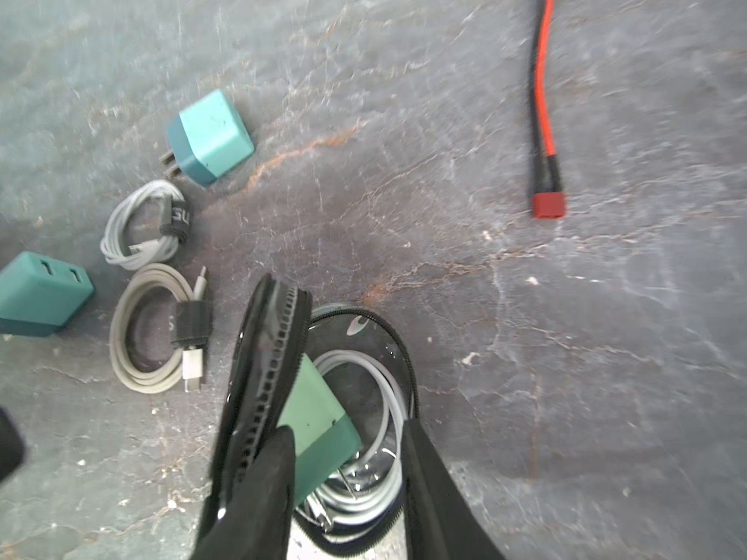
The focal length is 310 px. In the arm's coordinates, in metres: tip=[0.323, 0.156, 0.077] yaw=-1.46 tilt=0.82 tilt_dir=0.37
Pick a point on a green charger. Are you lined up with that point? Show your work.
Green charger: at (315, 401)
Going straight down, the gripper lands at: (380, 424)
Gap right in the image: about -0.023 m
Gap up in the image: about 0.011 m
Image right, in the arm's axes = (cos(yaw), sin(yaw)) = (cos(-1.46), sin(-1.46)) = (0.111, -0.994)
Image up, in the arm's axes = (-sin(yaw), cos(yaw)) = (0.994, 0.111)
Move = gap right * image right + gap up * image up = -0.023 * (0.111, -0.994) + 0.011 * (0.994, 0.111) = (0.008, 0.024) m
Goal = tip + move = (0.323, 0.156) + (0.008, 0.024) = (0.331, 0.180) m
Distance to move = sqrt(0.008^2 + 0.024^2) = 0.025 m
Lined up (within 0.02 m)? 0.025 >= 0.02, so no
